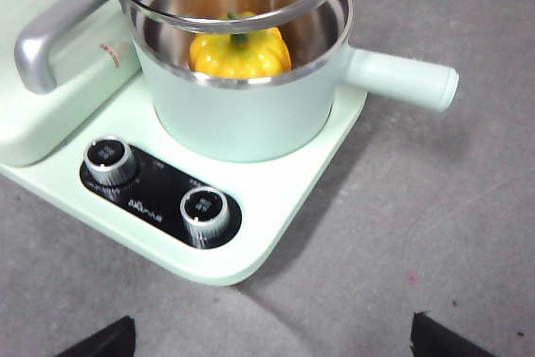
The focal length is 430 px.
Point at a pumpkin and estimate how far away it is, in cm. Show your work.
Location: (241, 52)
Edge pixels: (190, 59), (287, 51)
Size in the image = √((287 − 190)² + (59 − 51)²) = 97 px
Physical size ≈ 7.7 cm
Distance = focal length × physical size ÷ size in the image = 430 × 7.7 ÷ 97 = 34.1 cm
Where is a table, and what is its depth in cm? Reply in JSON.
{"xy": [454, 218], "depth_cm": 38.6}
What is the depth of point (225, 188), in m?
0.328
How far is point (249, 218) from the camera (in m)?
0.315
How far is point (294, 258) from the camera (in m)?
0.362
